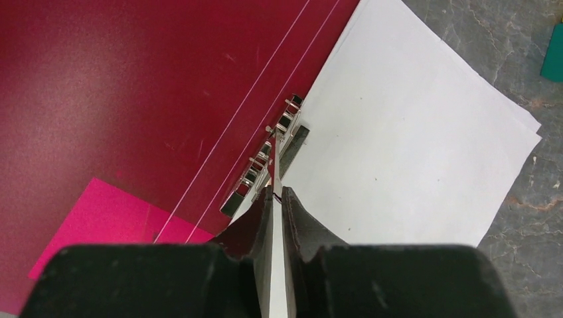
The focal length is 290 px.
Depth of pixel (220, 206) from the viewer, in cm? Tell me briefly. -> Roughly 20.2 cm from the viewpoint.
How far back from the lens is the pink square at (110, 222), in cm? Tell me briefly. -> The pink square at (110, 222) sits about 18.3 cm away.
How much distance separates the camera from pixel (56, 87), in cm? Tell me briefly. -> Maybe 16.7 cm.
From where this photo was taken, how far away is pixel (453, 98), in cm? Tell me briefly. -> Around 25.1 cm.
